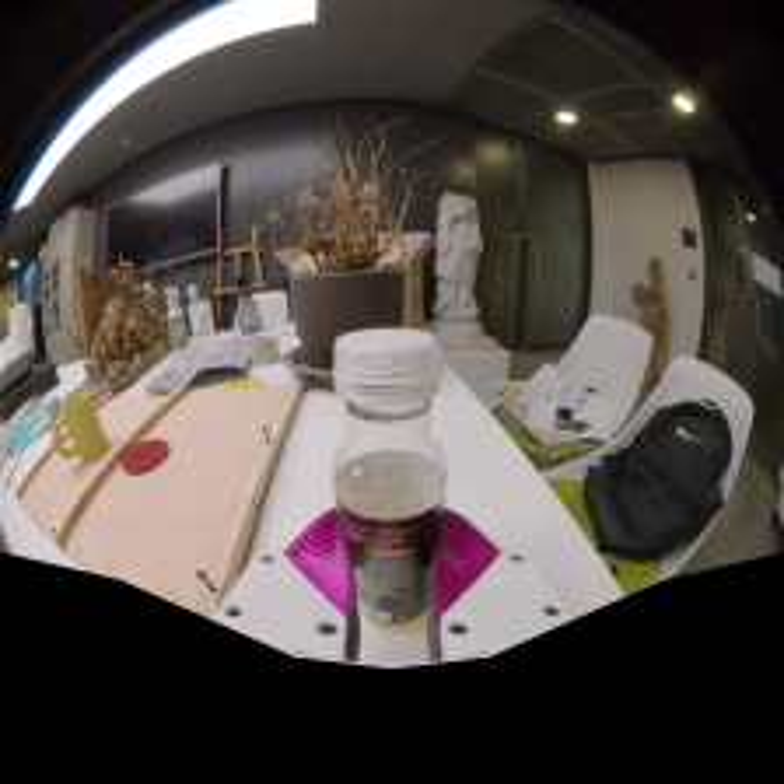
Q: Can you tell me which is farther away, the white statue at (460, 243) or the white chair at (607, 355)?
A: The white statue.
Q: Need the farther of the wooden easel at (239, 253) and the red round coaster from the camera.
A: The wooden easel.
